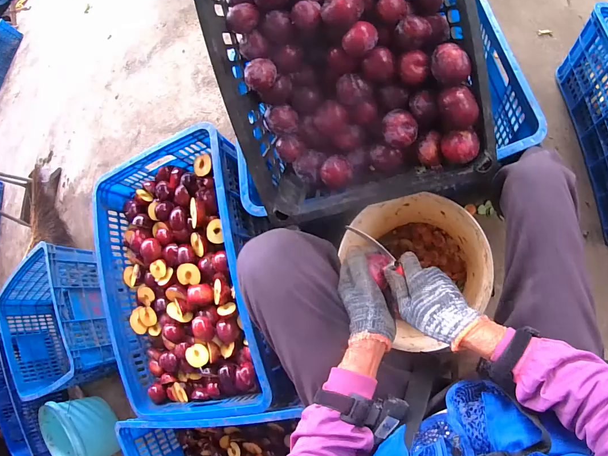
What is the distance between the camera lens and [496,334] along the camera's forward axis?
333 millimetres

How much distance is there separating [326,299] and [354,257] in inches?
2.54

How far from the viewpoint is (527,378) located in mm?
282

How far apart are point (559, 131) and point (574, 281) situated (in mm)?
617

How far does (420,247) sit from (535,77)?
2.068ft

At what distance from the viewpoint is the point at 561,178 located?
34.1 cm

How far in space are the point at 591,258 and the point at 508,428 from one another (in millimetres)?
643

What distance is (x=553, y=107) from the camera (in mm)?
735

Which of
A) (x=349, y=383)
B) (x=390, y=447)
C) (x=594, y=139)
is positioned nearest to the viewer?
(x=390, y=447)

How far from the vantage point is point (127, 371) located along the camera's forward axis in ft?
2.158

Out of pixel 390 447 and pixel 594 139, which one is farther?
pixel 594 139

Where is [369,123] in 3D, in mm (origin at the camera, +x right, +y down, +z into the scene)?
(94, -156, 499)

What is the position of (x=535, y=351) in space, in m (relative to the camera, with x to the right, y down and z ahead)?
(0.236, 0.133, 0.291)

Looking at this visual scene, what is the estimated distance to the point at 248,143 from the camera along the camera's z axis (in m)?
0.458

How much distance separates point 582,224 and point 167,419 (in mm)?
1075

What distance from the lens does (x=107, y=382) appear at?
3.443 feet

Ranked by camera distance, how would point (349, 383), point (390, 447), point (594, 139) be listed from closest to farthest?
point (390, 447) → point (349, 383) → point (594, 139)

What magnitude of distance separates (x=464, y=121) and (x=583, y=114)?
0.553 m

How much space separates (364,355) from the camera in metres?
0.386

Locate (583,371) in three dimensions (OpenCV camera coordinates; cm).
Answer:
(27.4, 15.0, 24.8)

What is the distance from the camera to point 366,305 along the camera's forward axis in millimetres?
402
